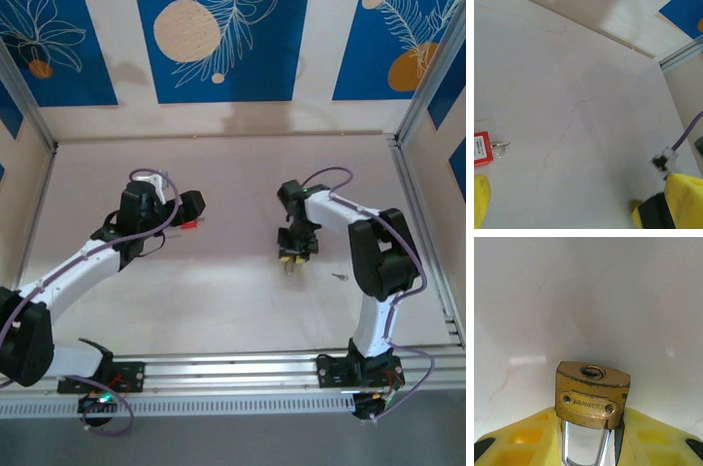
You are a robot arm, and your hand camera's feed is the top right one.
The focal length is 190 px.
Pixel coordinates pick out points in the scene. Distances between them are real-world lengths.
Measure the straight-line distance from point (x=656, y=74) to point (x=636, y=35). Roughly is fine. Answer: Best guess: 16 centimetres.
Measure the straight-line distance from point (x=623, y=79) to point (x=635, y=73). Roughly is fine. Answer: Roughly 8 centimetres in a straight line.
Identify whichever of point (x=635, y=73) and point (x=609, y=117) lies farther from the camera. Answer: Point (x=635, y=73) is the more distant one.
